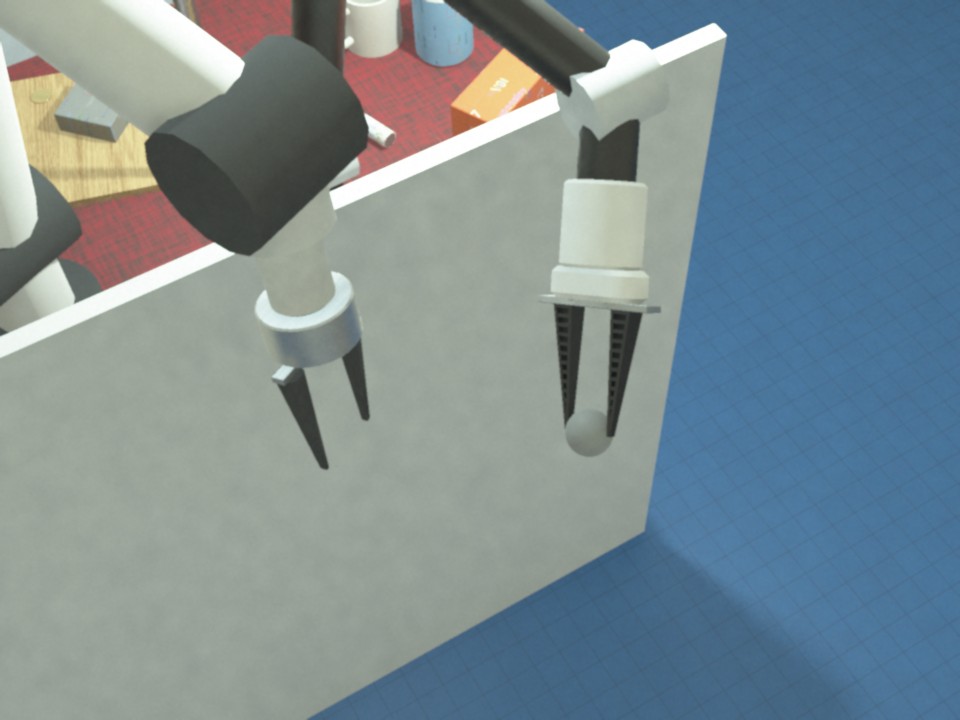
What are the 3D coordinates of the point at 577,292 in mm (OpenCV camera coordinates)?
(79, -55, 1061)

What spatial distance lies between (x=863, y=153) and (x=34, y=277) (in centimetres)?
174.6

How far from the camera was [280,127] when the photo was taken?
899mm

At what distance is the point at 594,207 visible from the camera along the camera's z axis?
103.3 centimetres

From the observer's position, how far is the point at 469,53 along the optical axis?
1.673 metres

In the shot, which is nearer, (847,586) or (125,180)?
(125,180)

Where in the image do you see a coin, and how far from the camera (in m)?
(41,96), 1.641 m

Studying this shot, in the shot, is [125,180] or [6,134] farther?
[125,180]

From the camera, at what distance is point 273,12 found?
1739mm

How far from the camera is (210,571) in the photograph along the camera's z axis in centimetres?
149.0

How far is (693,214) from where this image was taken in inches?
57.95

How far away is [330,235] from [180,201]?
235 millimetres

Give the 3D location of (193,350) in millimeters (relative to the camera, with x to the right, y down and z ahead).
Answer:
(-259, -9, 1189)

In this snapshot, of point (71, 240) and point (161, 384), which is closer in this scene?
point (161, 384)

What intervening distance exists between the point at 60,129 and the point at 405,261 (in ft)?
1.949

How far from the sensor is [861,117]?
103.09 inches

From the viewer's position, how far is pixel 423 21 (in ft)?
5.300

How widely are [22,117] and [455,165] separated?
0.706 meters
